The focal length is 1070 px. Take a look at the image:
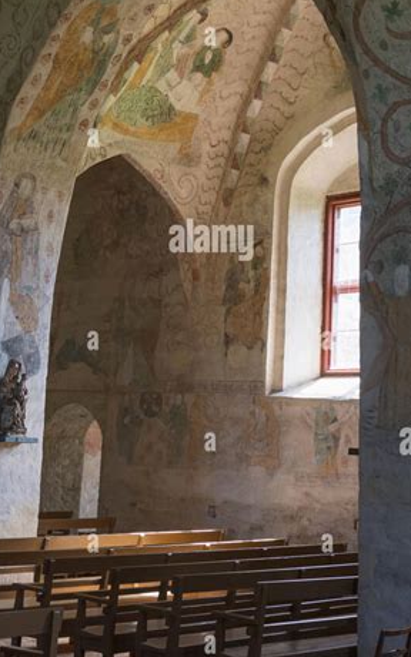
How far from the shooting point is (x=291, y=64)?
15.8 meters

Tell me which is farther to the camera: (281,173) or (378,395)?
(281,173)

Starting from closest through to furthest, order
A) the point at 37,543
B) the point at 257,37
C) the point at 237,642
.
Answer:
1. the point at 237,642
2. the point at 37,543
3. the point at 257,37

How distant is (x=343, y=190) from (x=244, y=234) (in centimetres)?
165

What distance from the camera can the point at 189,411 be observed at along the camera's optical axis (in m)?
17.1

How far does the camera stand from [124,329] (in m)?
18.5

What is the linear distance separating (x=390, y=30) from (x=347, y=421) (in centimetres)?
727

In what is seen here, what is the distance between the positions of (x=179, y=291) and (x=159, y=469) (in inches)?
114

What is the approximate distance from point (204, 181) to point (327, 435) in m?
4.54

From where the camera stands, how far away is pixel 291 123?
16.0 meters

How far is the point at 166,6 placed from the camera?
13182 mm

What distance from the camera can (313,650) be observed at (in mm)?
7857

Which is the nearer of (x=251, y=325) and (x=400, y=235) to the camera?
(x=400, y=235)

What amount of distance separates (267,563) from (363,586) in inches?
70.8

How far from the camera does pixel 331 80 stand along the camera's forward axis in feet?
50.7

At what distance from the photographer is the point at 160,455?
17437 millimetres

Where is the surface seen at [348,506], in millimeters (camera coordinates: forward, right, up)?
(14530, 1931, -2397)

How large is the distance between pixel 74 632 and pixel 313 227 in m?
9.18

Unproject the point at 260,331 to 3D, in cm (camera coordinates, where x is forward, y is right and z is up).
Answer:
(1606, 82, -4)

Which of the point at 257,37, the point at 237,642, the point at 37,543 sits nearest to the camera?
the point at 237,642

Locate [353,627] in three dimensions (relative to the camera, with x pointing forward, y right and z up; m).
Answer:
(8.62, 1.17, -2.38)

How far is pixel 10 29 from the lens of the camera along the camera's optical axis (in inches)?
482
